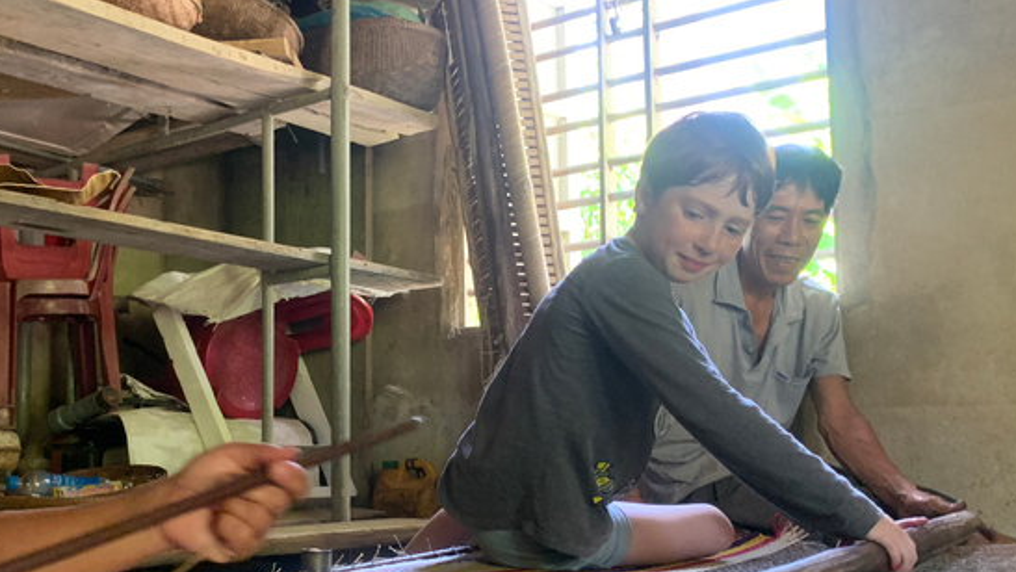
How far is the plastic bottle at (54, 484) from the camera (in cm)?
310.5
